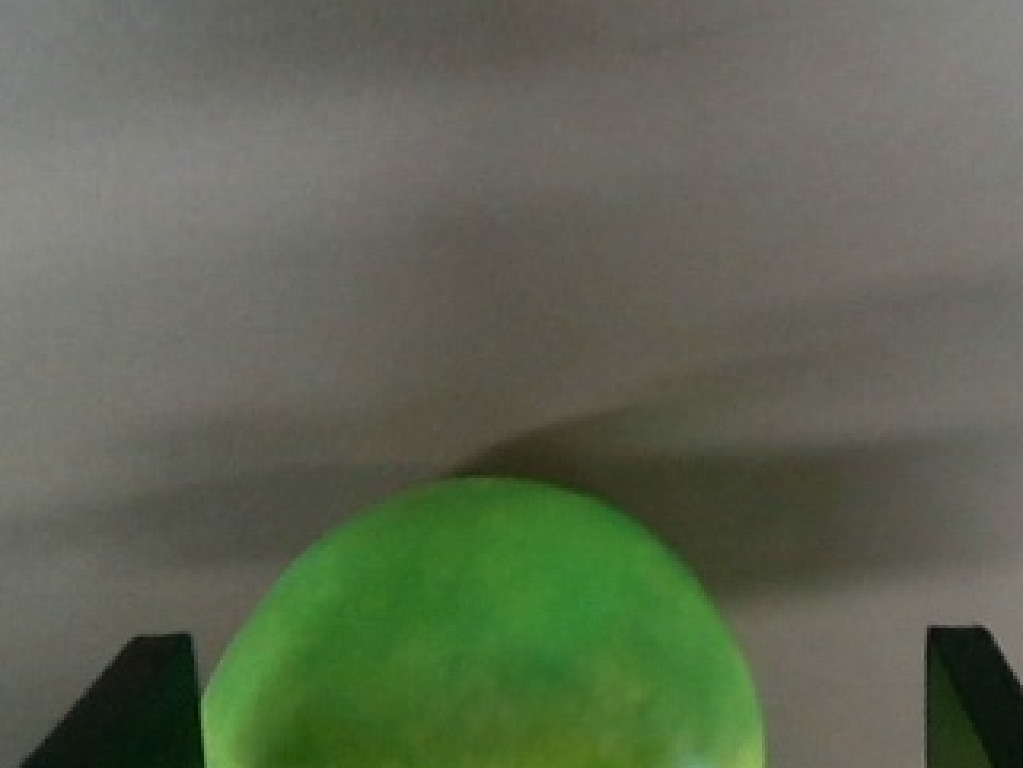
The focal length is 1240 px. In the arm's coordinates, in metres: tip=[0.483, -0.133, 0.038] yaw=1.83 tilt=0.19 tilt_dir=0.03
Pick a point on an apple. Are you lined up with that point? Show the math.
Apple: pixel (486, 728)
Where the gripper would land: (563, 654)
Offset right in the picture ≈ -0.009 m
Offset up in the picture ≈ -0.004 m
Picture right, in the arm's axes = (cos(yaw), sin(yaw)) = (cos(1.83), sin(1.83)) = (-0.256, 0.967)
Picture up, in the arm's axes = (-sin(yaw), cos(yaw)) = (-0.967, -0.256)
Move = offset right · picture right + offset up · picture up = -0.009 · (-0.256, 0.967) + (-0.004) · (-0.967, -0.256) = (0.006, -0.008) m
Goal = tip + move = (0.483, -0.133) + (0.006, -0.008) = (0.489, -0.141) m
Length of the move = √(0.006² + (-0.008)²) = 0.010 m
Lined up (within 0.02 m)? 0.010 < 0.02, so yes
